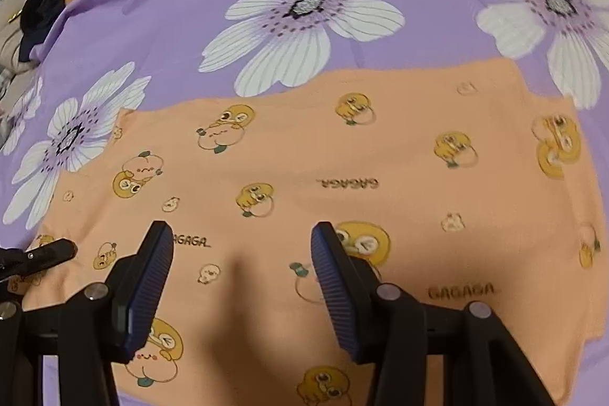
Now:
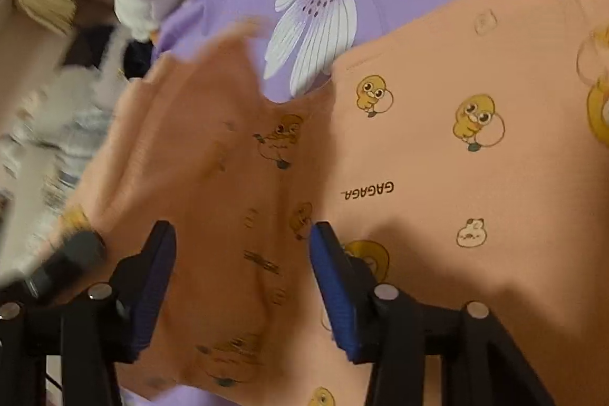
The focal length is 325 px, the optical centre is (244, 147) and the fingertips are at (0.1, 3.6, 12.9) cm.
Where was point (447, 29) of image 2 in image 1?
[433, 84]
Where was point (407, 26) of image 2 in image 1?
[396, 71]
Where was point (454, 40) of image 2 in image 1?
[439, 92]
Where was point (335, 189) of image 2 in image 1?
[309, 177]
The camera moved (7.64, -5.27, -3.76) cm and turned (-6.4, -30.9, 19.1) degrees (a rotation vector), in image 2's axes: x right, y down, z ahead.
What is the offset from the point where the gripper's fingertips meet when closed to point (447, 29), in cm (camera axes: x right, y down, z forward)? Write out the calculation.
Match in image 1: (433, 84)
Lens distortion: large, but it mostly cancels out here
With the camera's turn undone = (433, 84) rotated by (6.4, 30.9, -19.1) degrees = (771, -172)
Parallax in x = 771 - 447 = 324 px
Pixels from centre = 771 - 244 = 527 px
Depth = (focal length * move right - pixels from centre * move ahead) / parallax = (325 * 7.64 - 527 * (-3.76)) / 324 = (2483 - (-1981.52)) / 324 = 4464.52 / 324 = 13.8 cm
Right of the camera ≈ 10.7 cm
Down from the camera ≈ -6.2 cm
Offset = (right, down, depth) - fingertips = (10.7, -6.2, 13.8) - (0.1, 3.6, 12.9) = (10.6, -9.8, 0.9) cm
If I closed now, would that point be between the fingertips? no
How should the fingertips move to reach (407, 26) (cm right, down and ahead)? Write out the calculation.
Match in image 1: (396, 71)
Lens distortion: large, but it mostly cancels out here
With the camera's turn undone = (396, 71) rotated by (6.4, 30.9, -19.1) degrees = (664, -144)
Parallax in x = 664 - 407 = 257 px
Pixels from centre = 664 - 244 = 420 px
Depth = (focal length * move right - pixels from centre * move ahead) / parallax = (325 * 7.64 - 420 * (-3.76)) / 257 = (2483 - (-1579.2)) / 257 = 4062.2 / 257 = 15.8 cm
Right of the camera ≈ 9.2 cm
Down from the camera ≈ -6.9 cm
Offset = (right, down, depth) - fingertips = (9.2, -6.9, 15.8) - (0.1, 3.6, 12.9) = (9.1, -10.5, 2.9) cm
If I closed now, would that point be between the fingertips? no
